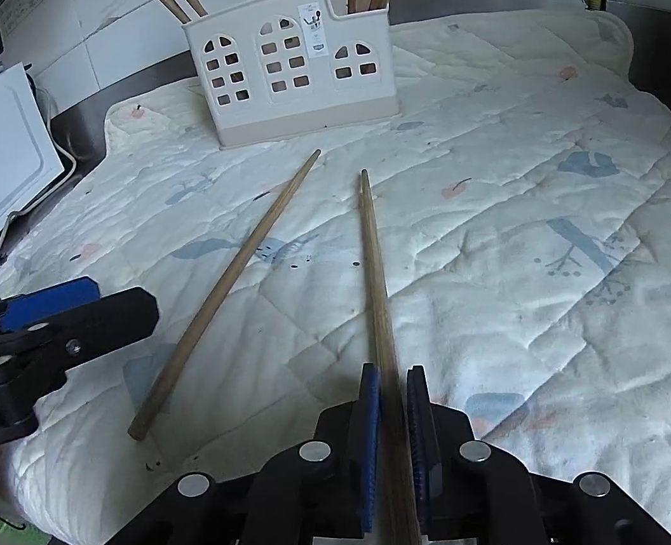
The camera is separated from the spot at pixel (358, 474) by 7.3 cm.
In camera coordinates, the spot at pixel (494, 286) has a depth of 15.4 cm.
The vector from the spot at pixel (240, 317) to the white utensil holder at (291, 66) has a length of 25.1 cm.
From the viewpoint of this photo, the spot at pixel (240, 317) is 18.0 cm away.
